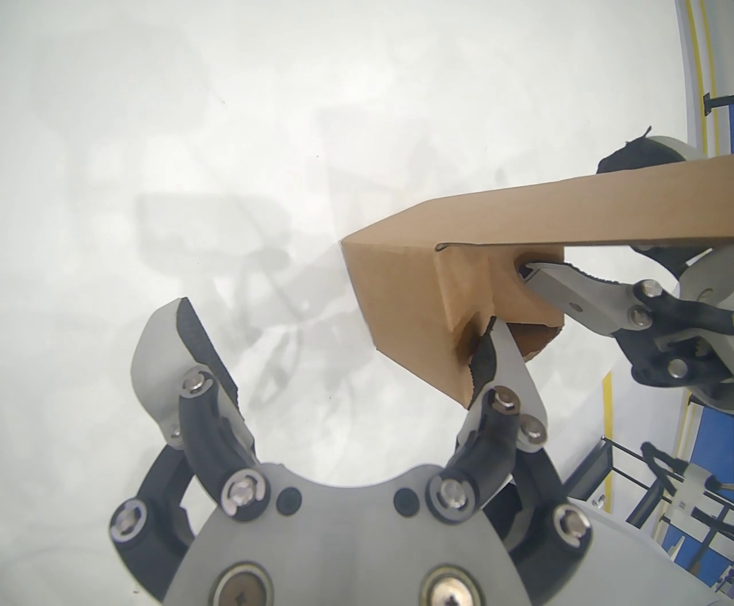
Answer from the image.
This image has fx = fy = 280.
Tell me the distance between the camera and the spot at (372,48). Tell me briefly.
Answer: 14.5cm from the camera.
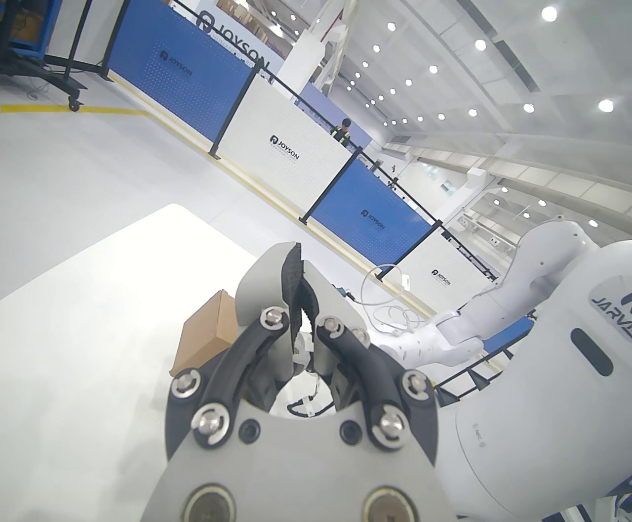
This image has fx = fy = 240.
Tell me the distance between the camera and the spot at (396,215). Tell me briefly.
Answer: 320.8cm from the camera.
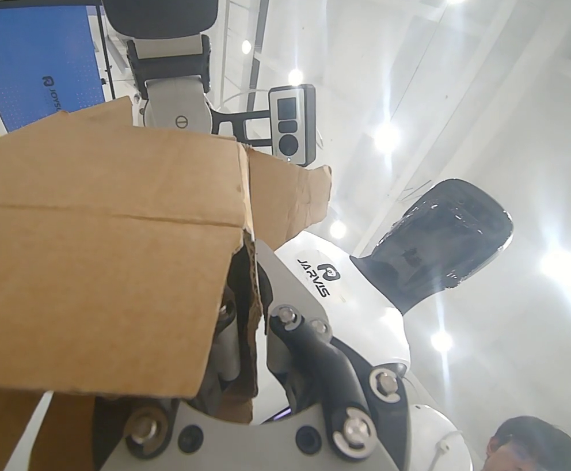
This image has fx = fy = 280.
Tell me the distance between the camera and the spot at (19,62). Tell me briefly.
Answer: 195.4cm from the camera.
